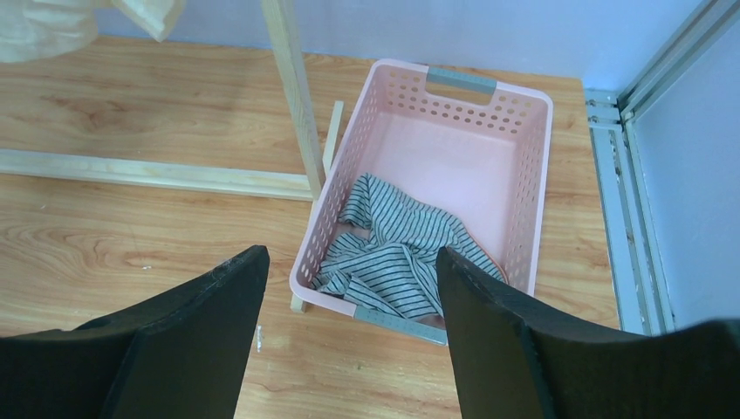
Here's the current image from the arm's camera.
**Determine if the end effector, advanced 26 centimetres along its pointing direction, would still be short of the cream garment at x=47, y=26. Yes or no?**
no

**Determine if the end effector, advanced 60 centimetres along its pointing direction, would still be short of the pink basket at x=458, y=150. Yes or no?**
no

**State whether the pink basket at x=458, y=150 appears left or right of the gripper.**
right

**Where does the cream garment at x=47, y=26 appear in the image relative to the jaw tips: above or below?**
above

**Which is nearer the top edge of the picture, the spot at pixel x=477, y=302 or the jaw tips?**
the jaw tips

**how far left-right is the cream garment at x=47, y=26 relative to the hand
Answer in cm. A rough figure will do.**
left 21 centimetres

